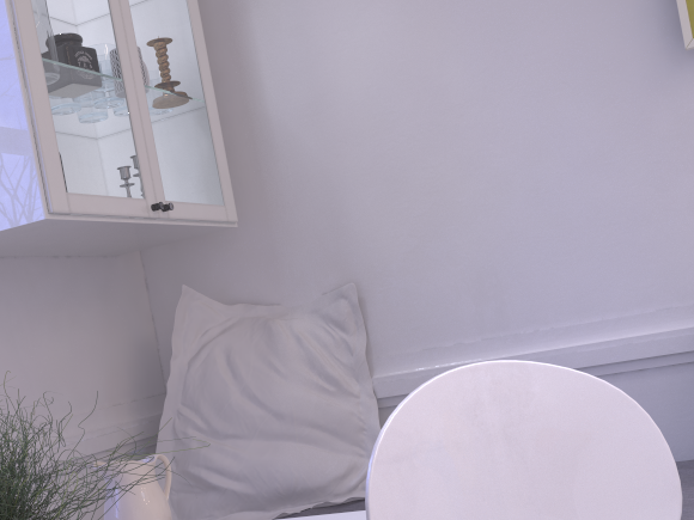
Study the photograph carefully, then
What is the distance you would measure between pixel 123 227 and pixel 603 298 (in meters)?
1.15

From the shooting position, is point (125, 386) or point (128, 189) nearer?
point (128, 189)

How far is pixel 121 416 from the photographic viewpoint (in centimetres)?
280

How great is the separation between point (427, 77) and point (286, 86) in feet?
1.29

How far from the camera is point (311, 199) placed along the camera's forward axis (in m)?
2.87

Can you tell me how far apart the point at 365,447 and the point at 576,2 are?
1.21m

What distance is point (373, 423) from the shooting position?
8.99 feet

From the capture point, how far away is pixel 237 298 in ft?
9.70

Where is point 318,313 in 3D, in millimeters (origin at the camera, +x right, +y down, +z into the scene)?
(-76, 145, 2850)

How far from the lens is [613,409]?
140 cm

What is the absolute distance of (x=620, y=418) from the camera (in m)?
1.40

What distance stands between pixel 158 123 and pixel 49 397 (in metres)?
0.72

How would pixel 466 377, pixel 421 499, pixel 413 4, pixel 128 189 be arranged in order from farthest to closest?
pixel 413 4 > pixel 128 189 > pixel 466 377 > pixel 421 499

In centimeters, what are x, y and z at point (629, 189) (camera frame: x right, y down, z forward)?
(67, -16, 258)

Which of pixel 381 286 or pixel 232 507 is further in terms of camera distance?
pixel 381 286

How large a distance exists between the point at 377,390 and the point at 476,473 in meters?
1.43

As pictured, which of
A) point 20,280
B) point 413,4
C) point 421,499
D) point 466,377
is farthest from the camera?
point 413,4

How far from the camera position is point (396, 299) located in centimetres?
279

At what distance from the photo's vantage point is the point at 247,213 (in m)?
2.95

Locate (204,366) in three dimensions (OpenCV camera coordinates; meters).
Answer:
(-0.38, 0.28, 2.77)

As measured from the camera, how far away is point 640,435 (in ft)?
4.59

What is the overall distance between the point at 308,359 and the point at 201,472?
0.41m

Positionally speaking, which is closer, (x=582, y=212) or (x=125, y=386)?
(x=582, y=212)
